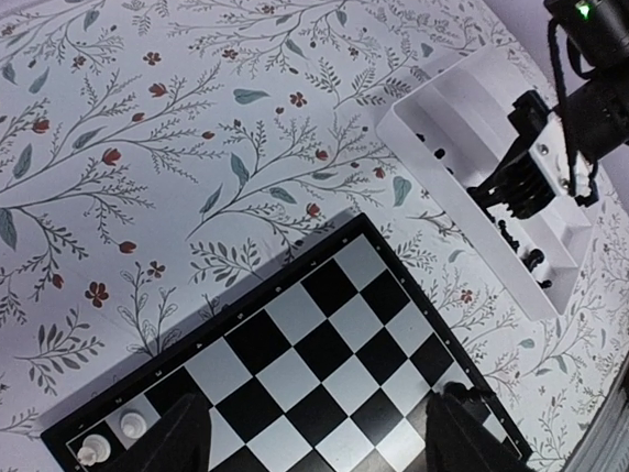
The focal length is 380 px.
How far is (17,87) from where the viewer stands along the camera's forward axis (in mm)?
240

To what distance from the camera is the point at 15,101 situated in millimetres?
237

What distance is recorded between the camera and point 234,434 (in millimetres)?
209

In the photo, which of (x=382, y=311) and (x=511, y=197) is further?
(x=382, y=311)

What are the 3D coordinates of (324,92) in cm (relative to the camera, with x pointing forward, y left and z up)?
(34.1, -1.0, 13.6)

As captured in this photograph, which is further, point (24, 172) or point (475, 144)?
point (475, 144)

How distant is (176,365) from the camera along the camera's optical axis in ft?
0.695

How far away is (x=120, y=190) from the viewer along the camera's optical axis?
0.250 meters

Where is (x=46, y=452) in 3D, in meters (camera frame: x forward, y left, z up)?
(0.175, 0.176, -0.144)

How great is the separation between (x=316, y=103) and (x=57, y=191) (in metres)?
0.235

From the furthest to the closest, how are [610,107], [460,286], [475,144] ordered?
[475,144] → [460,286] → [610,107]

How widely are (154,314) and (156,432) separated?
0.177 metres

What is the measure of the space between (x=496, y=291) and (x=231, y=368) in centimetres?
25.5

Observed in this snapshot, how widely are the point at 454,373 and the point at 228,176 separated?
23.6 centimetres

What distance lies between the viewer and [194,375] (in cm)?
21.4

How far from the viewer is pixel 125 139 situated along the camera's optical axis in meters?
0.262

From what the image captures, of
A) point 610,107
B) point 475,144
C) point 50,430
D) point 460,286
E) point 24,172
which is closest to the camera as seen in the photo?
point 50,430

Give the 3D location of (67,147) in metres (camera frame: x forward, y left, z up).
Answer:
(0.244, 0.193, 0.067)

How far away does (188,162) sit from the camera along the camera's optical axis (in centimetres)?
27.4

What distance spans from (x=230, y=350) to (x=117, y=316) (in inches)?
3.16

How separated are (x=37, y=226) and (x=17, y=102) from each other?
0.398ft

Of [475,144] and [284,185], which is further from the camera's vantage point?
[475,144]

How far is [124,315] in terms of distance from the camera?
0.738 ft
